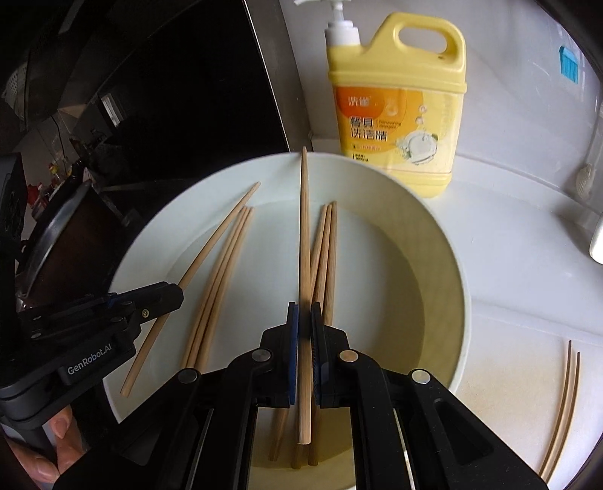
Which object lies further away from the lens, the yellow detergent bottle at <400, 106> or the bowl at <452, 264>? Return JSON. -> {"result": "yellow detergent bottle"}
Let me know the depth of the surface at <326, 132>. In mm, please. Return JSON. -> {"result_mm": 317}
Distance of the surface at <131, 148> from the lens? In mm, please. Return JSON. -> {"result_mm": 369}
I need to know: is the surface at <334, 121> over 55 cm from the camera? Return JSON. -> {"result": false}
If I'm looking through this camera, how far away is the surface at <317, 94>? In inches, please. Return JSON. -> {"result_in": 10.6}
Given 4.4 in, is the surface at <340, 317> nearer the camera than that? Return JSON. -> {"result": false}
